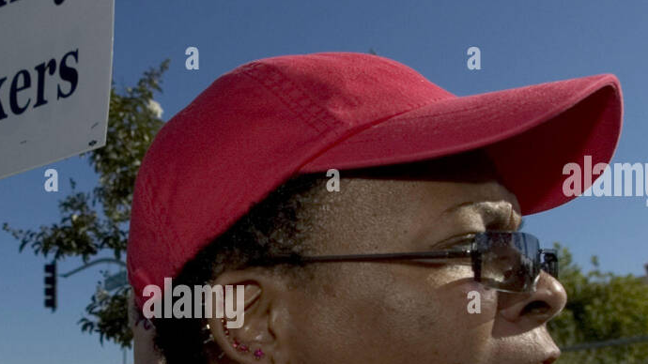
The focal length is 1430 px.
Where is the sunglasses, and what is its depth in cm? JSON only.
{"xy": [483, 255], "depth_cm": 72.4}
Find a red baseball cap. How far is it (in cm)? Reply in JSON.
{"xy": [347, 137], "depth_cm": 72.0}
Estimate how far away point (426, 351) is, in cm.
71.0
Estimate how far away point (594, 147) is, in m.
0.793
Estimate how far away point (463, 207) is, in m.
0.732
